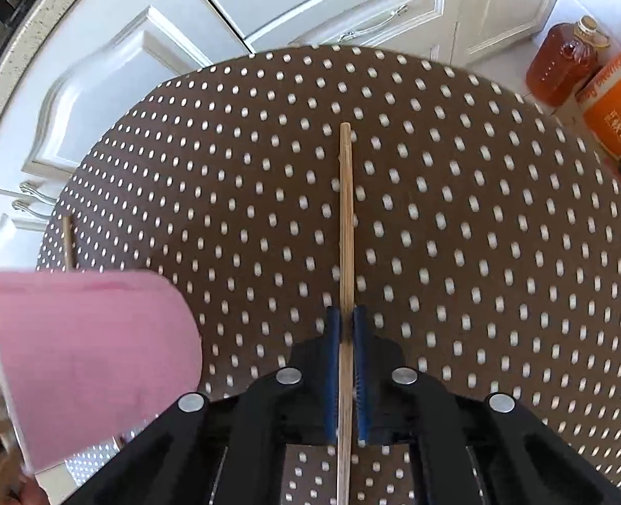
the spot at pixel (465, 102) depth estimate ... 4.6 inches
line length the spot at pixel (372, 410) to the spot at pixel (305, 28) ... 17.8 inches
range to the spot at pixel (270, 424) ... 2.5 inches
